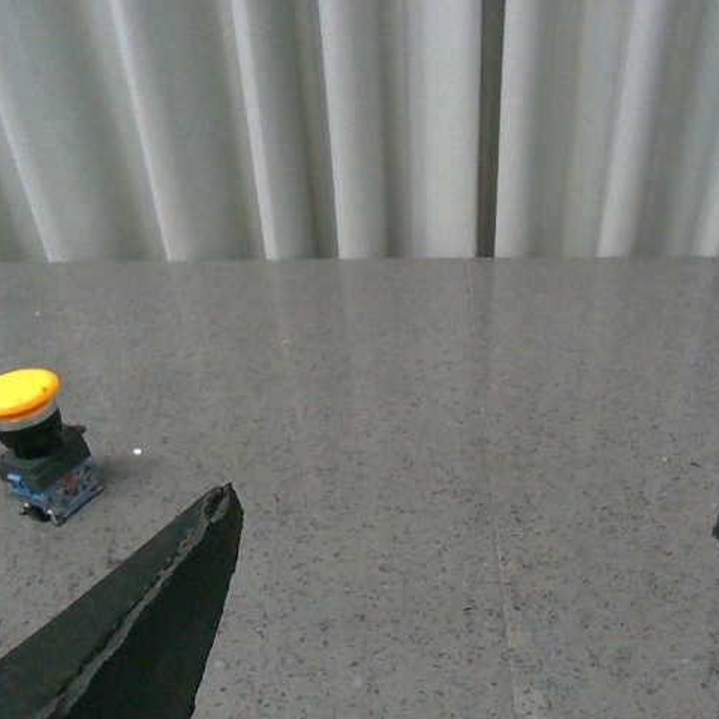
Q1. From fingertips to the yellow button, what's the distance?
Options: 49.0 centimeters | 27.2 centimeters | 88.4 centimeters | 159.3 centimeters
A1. 27.2 centimeters

